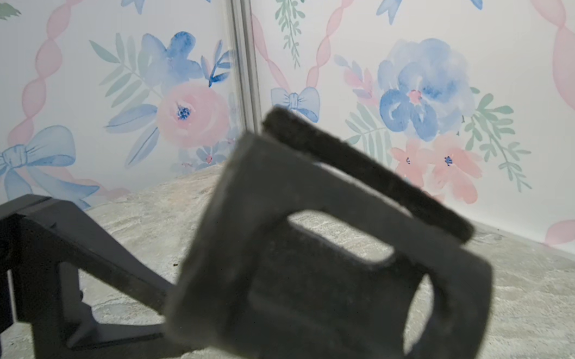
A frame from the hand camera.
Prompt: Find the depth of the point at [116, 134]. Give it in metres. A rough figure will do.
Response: 0.66 metres or so.

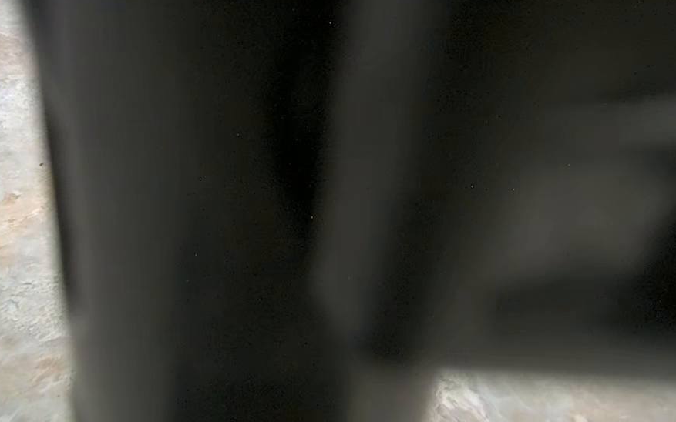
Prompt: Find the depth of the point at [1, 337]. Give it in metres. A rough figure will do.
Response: 0.18 metres or so.

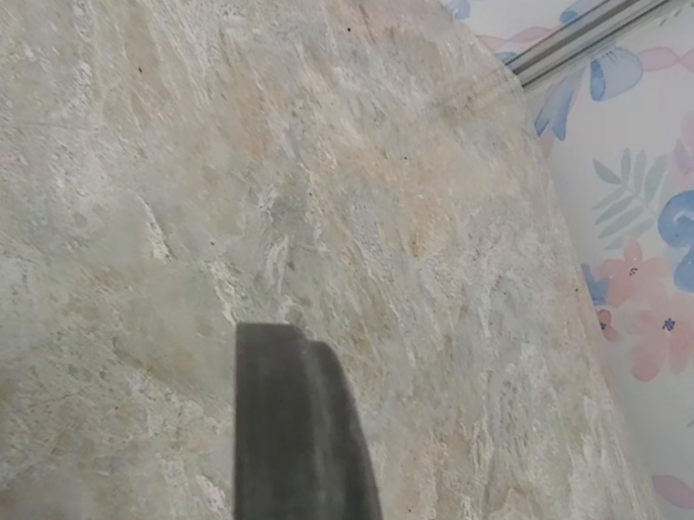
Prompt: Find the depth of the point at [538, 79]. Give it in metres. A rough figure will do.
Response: 0.88 metres or so.

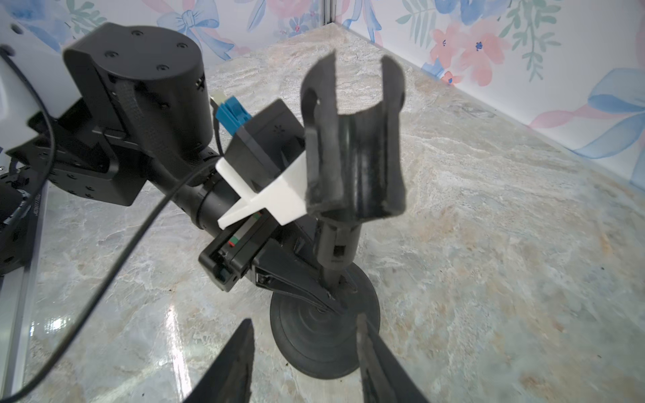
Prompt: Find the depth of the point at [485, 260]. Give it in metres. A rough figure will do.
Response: 0.26 metres or so.

